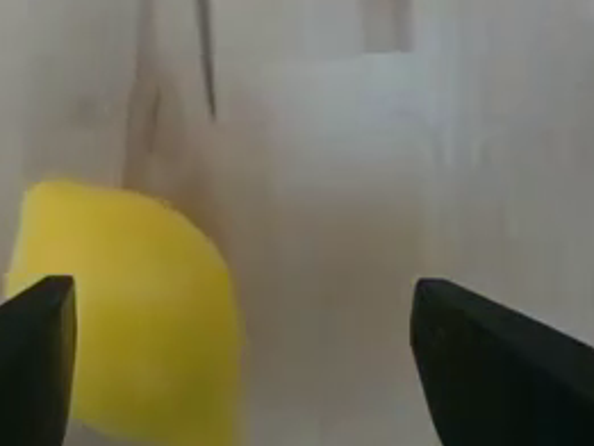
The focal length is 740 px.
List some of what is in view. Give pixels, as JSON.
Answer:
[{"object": "yellow lemon", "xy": [130, 321]}]

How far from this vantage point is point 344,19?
0.534 ft

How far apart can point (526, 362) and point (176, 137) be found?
10.2 centimetres

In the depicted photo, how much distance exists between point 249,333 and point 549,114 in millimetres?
81

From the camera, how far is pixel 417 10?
164mm

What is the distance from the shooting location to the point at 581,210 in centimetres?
17.1

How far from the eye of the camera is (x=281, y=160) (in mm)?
166

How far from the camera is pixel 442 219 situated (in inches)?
6.69

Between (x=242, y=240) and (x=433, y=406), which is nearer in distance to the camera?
(x=433, y=406)

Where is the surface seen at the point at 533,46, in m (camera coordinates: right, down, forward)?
(0.050, -0.038, 0.166)

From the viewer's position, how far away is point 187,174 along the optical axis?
16.5 centimetres

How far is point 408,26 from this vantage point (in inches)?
6.45

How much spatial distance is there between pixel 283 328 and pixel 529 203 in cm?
6.1

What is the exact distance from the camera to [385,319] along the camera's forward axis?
17.2 cm

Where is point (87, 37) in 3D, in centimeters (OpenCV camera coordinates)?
(-4.7, -4.2, 16.0)

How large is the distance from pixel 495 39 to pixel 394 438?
3.61 inches

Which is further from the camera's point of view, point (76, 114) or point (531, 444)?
point (76, 114)

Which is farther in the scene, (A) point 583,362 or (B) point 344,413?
(B) point 344,413
